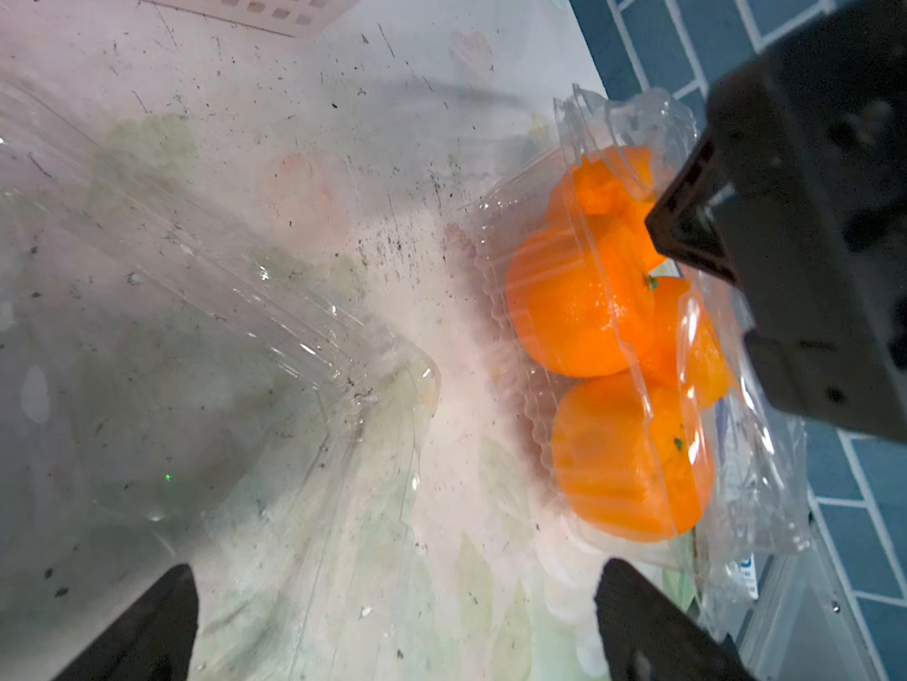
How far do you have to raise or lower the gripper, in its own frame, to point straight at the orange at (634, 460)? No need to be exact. You'd move 5 cm down.
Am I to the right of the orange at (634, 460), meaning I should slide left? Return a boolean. False
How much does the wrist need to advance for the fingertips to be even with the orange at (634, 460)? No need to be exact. 8 cm in the pointing direction.
